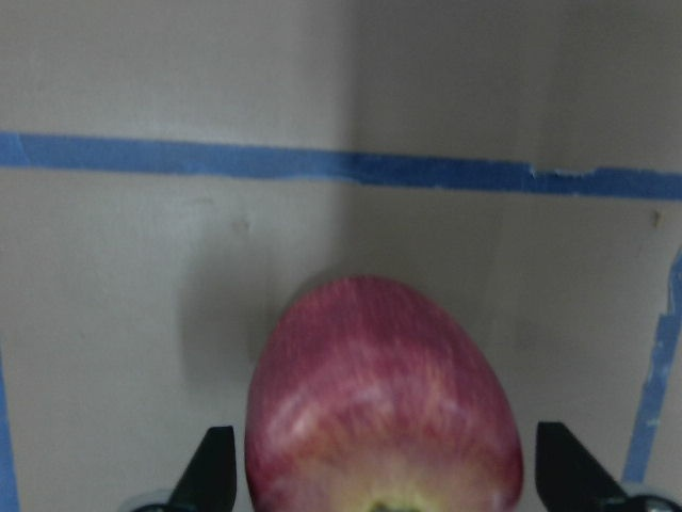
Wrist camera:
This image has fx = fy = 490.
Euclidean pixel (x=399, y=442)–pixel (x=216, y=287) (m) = 0.080
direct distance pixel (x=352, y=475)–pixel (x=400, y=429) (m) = 0.015
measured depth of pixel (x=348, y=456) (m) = 0.111
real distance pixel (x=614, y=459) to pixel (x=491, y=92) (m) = 0.152
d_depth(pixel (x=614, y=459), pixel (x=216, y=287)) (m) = 0.036
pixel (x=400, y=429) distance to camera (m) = 0.110
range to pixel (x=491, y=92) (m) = 0.153
